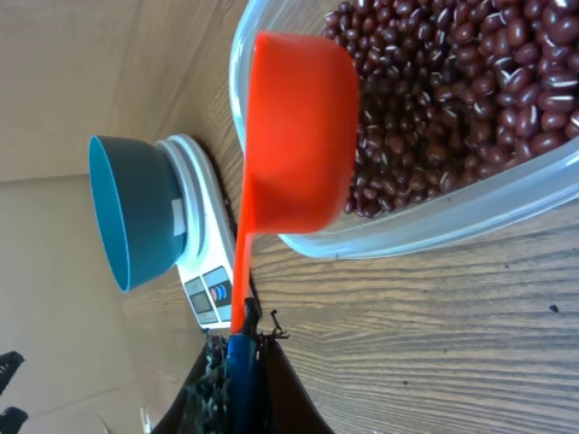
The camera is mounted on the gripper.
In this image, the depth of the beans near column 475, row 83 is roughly 13 cm.
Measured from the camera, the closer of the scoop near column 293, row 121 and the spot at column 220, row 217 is the scoop near column 293, row 121.
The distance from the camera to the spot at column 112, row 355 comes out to 106 cm.
